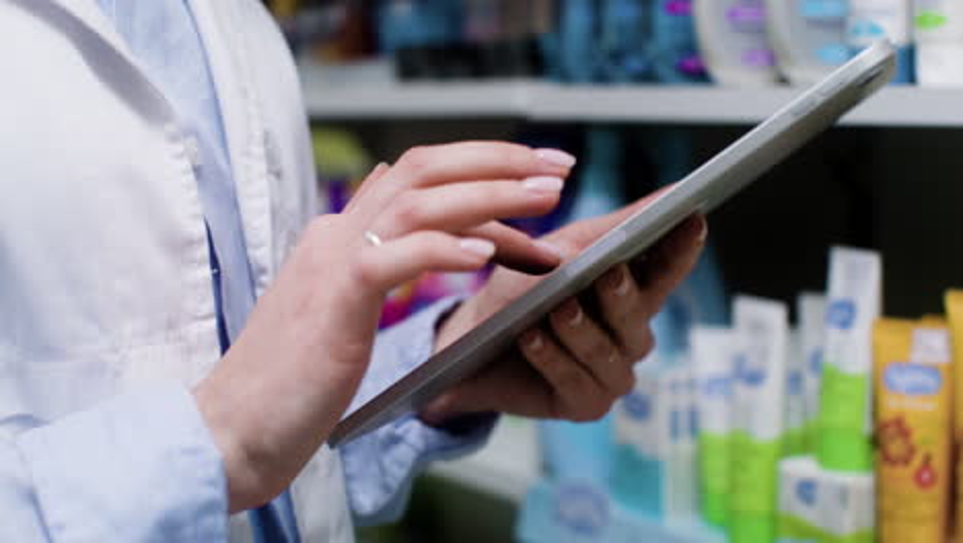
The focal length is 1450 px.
(1) Next: overall length of the tablet. Answer in m.
Solution: around 0.259m
(2) Depth estimate for the tablet, please. Answer in m.
Solution: around 0.535m
